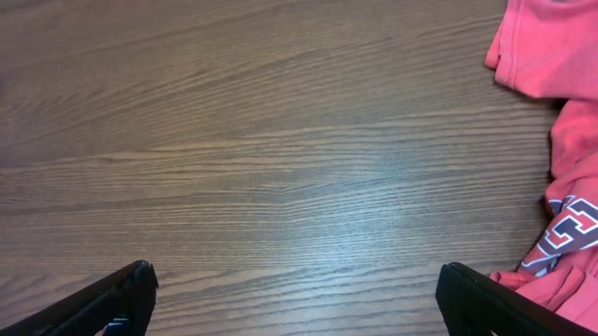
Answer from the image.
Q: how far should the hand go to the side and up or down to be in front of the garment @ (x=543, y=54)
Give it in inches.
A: 10.4 inches right and 1.9 inches up, roughly.
